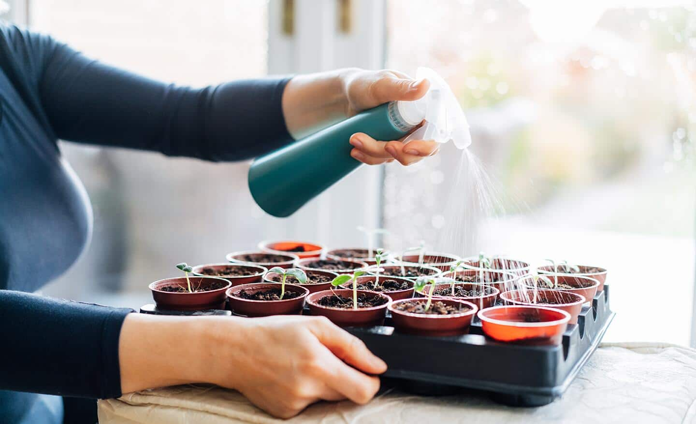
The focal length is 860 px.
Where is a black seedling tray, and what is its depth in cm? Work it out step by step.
Location: (490, 359)
Opposite edges: (373, 352), (592, 352)
Size in the image = 592 − 373 = 219 px
Physical size ≈ 16.5 cm
Distance = focal length × physical size ÷ size in the image = 860 × 16.5 ÷ 219 = 64.8 cm
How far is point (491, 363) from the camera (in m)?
0.636
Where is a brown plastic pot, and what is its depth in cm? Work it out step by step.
Location: (433, 319)
Opposite edges: (392, 319), (472, 318)
Size in the image = √((472 − 392)² + (319 − 318)²) = 80 px
Physical size ≈ 6.2 cm
Distance = focal length × physical size ÷ size in the image = 860 × 6.2 ÷ 80 = 66.7 cm
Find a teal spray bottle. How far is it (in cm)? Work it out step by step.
Location: (334, 148)
Opposite edges: (251, 190), (455, 101)
Size in the image = √((455 − 251)² + (190 − 101)²) = 223 px
Physical size ≈ 20.1 cm
Distance = focal length × physical size ÷ size in the image = 860 × 20.1 ÷ 223 = 77.5 cm
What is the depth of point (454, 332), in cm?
66.1
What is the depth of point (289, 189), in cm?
80.1
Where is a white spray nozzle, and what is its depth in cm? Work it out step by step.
Location: (436, 113)
Opposite edges: (415, 73), (459, 148)
Size in the image = √((459 − 415)² + (148 − 73)²) = 87 px
Physical size ≈ 7.4 cm
Distance = focal length × physical size ÷ size in the image = 860 × 7.4 ÷ 87 = 73.1 cm
